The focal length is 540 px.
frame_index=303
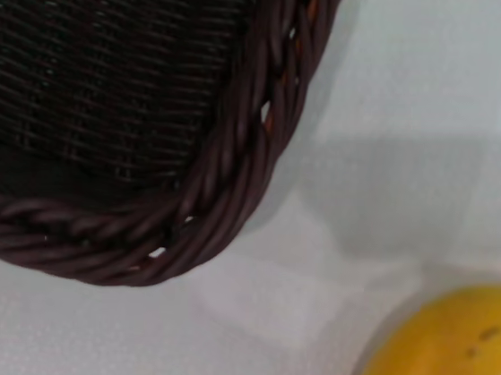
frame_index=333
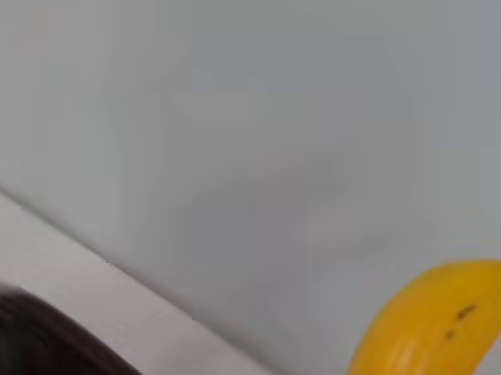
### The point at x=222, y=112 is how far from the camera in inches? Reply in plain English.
Around 14.9 inches.

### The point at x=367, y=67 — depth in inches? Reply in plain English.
Somewhere near 12.2 inches.

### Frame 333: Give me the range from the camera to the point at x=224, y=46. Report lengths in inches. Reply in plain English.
I'd say 13.9 inches.

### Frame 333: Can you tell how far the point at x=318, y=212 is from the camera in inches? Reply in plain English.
Roughly 14.6 inches.

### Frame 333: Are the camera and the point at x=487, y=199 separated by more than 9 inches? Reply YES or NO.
YES

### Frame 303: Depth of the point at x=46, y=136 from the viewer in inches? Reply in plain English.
It's roughly 10.5 inches from the lens.

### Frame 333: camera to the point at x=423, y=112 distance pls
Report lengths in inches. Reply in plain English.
12.0 inches from the camera.

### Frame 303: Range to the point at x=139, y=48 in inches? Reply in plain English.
Around 10.9 inches.

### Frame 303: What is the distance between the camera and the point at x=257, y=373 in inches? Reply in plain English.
Approximately 10.5 inches.

